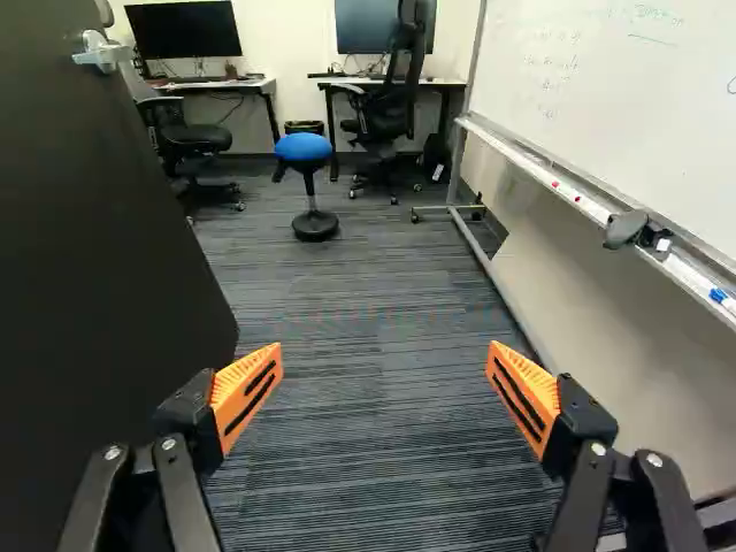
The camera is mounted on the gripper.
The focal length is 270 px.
Please tell me the depth of the spot at (x=537, y=268) as seen from the camera. Measure in metres.
Answer:
The spot at (x=537, y=268) appears at a camera distance of 1.2 metres.
Can you tell me whether the spot at (x=115, y=349) or the whiteboard located at (x=610, y=104) is closer to the camera?
Answer:
In this photo, of the spot at (x=115, y=349) and the whiteboard located at (x=610, y=104), the one closer to the camera is the spot at (x=115, y=349).
Which is at less depth: the spot at (x=236, y=83) or the spot at (x=73, y=90)?
Answer:
Between the spot at (x=236, y=83) and the spot at (x=73, y=90), the one more in the foreground is the spot at (x=73, y=90).
What's the range from the camera to the spot at (x=491, y=91)? Measure in metres.
Answer:
Measured from the camera, the spot at (x=491, y=91) is 1.3 metres away.
The spot at (x=432, y=147): less than 4.3 metres from camera? Yes or no?
Answer:
yes
In this picture, how far from the camera is the spot at (x=372, y=234)? Measure in metres.
Answer:
Measured from the camera, the spot at (x=372, y=234) is 1.9 metres away.
